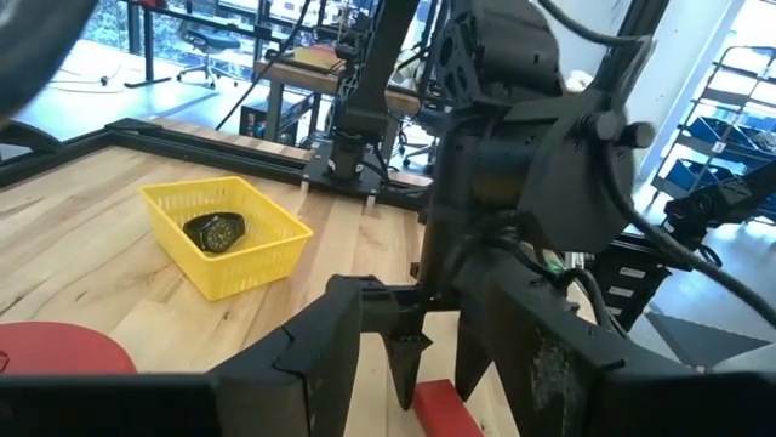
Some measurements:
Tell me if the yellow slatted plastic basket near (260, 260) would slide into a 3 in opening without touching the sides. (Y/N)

N

